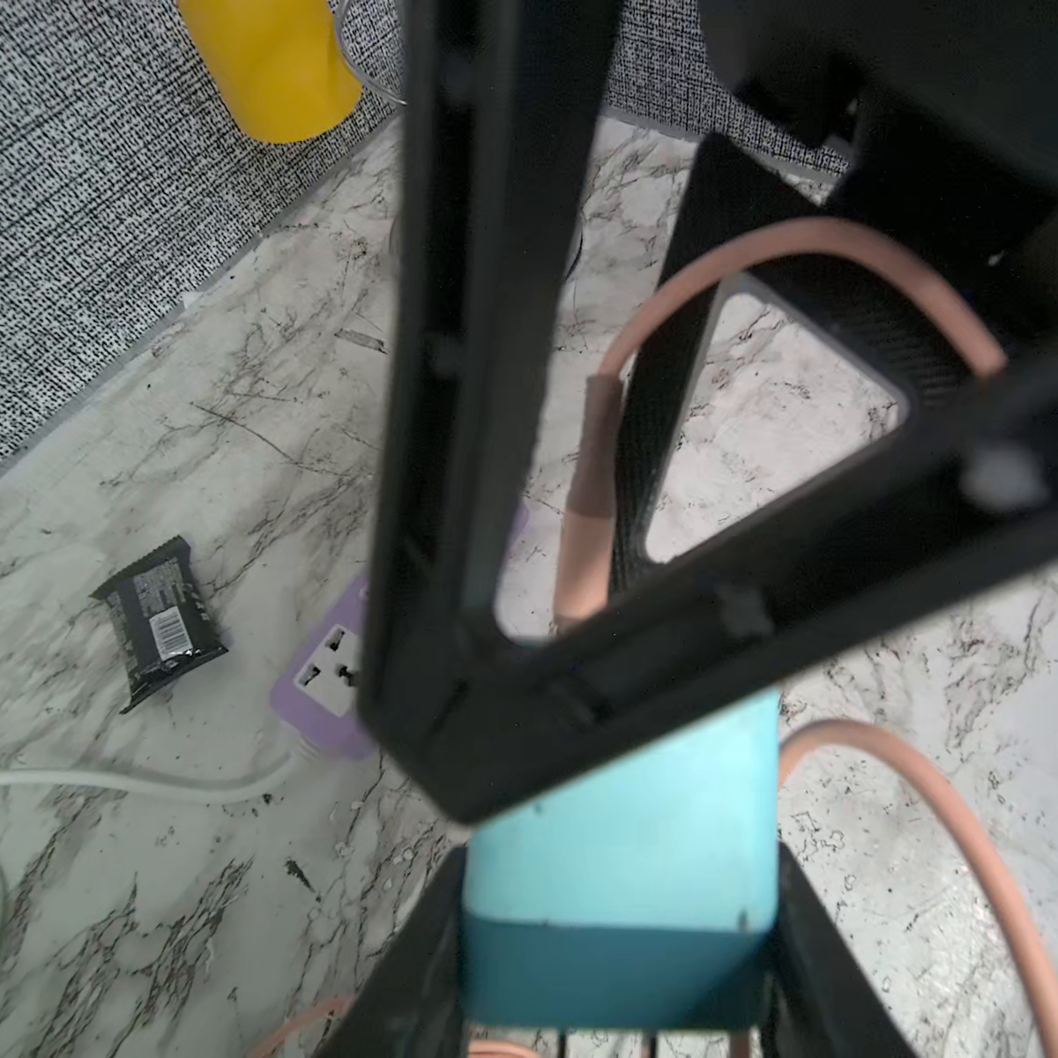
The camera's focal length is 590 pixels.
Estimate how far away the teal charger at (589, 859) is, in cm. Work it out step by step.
True size ~ 3.9 cm
Opposite edges: (467, 859), (777, 860)
Size in pixels = sqrt((777 - 467)**2 + (860 - 859)**2) = 310 px
Distance = focal length * true size / size in pixels = 590 * 3.9 / 310 = 7.4 cm
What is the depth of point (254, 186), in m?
0.476
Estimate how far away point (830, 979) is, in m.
0.067
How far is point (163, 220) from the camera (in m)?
0.438
